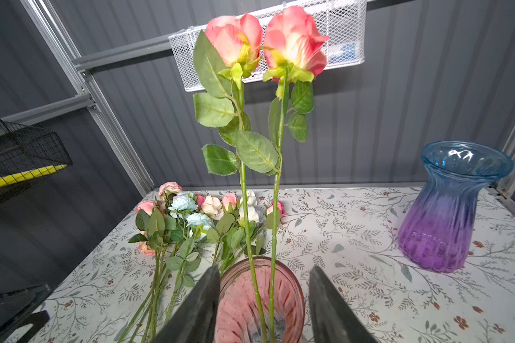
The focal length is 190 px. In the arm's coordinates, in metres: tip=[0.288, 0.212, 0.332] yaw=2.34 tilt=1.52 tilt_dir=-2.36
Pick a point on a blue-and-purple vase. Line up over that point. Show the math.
Blue-and-purple vase: pixel (445, 213)
Going straight down, the gripper lands: below the image
Gap right in the image ≈ 0.274 m
Gap up in the image ≈ 0.181 m
Image right, in the arm's axes = (cos(yaw), sin(yaw)) = (cos(2.34), sin(2.34)) = (-0.696, 0.718)
Image up, in the arm's axes = (-sin(yaw), cos(yaw)) = (-0.718, -0.696)
Move = gap right × image right + gap up × image up = 0.274 × (-0.696, 0.718) + 0.181 × (-0.718, -0.696) = (-0.321, 0.071) m
New position = tip + move = (0.288, 0.212) + (-0.321, 0.071) = (-0.033, 0.283) m
Length of the move = √((-0.321)² + 0.071²) = 0.329 m
Lined up to begin with (within 0.02 m)? 0.329 ≥ 0.02, so no
